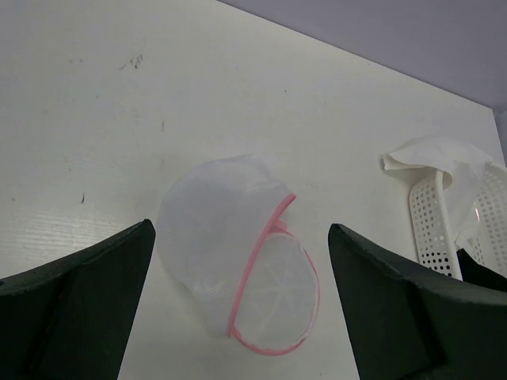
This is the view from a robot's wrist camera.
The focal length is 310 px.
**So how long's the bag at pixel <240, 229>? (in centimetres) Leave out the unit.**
26.9

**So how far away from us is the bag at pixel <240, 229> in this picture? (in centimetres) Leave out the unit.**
43.7

